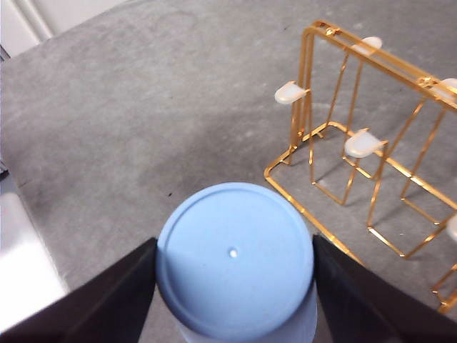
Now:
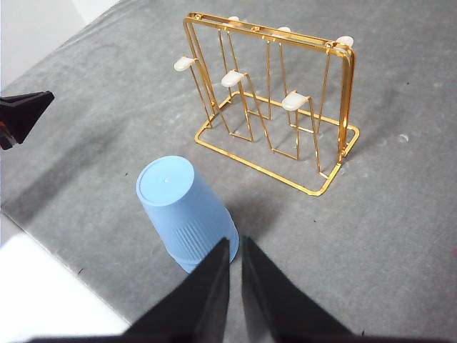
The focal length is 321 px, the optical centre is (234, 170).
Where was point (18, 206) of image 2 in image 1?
[37, 194]
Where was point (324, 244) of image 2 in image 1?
out of view
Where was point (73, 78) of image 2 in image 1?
[136, 45]
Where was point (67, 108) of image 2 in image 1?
[121, 82]
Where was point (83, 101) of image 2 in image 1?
[140, 78]
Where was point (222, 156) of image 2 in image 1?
hidden
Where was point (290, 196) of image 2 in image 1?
hidden
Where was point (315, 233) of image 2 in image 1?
out of view
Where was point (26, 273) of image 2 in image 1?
[24, 291]
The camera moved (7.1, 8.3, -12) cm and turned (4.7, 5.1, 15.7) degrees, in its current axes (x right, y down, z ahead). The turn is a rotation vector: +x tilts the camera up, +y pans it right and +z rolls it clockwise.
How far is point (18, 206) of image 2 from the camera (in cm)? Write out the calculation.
In image 1: (37, 194)
Lens distortion: small
With the camera's turn undone = (37, 194) rotated by (-4.7, -5.1, -15.7) degrees = (11, 284)
Disparity in y = 284 - 206 = 78 px
Pixels from centre = 284 - 170 = 114 px
Depth = (focal length * move down - pixels from centre * move ahead) / disparity = (321 * 8.3 - 114 * (-12)) / 78 = (2664.3 - (-1368)) / 78 = 4032.3 / 78 = 51.7 cm
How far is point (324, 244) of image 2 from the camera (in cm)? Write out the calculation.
In image 1: out of view, so can't triangulate
Depth ≈ 37.7 cm
